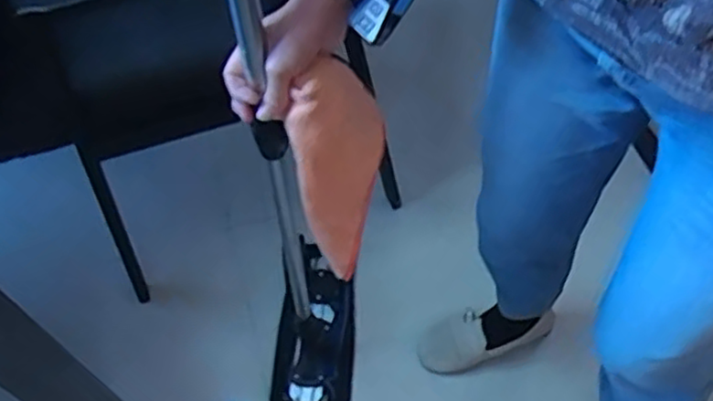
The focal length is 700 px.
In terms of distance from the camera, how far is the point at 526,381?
4.188 feet

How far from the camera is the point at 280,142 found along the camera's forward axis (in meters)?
0.75

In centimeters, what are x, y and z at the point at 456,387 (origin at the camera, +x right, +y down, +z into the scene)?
(18.2, 34.0, 125.7)

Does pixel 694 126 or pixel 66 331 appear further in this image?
pixel 66 331

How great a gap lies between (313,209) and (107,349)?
82.9cm

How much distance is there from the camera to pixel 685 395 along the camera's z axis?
2.573 ft

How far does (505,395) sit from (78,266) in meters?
0.82

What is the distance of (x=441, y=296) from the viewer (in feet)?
4.29

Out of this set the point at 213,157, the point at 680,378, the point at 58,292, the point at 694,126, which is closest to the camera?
the point at 694,126

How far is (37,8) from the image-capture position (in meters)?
0.81

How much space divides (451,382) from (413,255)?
26.1 centimetres

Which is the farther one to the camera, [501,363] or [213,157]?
[213,157]

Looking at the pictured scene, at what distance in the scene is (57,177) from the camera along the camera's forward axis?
1.21 meters

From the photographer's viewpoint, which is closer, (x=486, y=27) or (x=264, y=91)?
(x=264, y=91)

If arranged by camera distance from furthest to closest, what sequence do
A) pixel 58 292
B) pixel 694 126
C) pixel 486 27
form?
pixel 486 27
pixel 58 292
pixel 694 126

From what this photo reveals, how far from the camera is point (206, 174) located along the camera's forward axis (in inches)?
55.29

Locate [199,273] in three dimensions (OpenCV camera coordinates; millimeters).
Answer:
(-343, 160, 1533)

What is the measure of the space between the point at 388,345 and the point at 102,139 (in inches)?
23.57

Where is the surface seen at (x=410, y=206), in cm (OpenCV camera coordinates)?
(11.4, 1.3, 145.7)

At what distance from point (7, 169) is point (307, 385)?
607 mm

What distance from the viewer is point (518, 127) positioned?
2.378 feet

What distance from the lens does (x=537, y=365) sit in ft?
4.20

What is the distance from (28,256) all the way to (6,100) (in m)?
0.31
